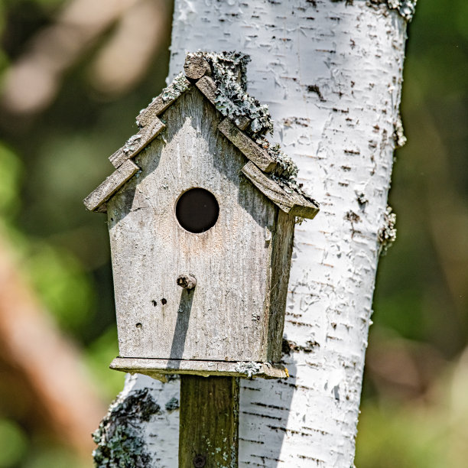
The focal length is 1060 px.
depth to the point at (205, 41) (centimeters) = 98
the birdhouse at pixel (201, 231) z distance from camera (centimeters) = 84
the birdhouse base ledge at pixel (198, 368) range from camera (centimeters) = 82
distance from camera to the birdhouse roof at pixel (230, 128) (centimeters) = 82
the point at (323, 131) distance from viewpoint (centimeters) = 95
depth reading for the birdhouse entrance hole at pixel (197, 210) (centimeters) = 84
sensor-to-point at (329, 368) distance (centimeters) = 93
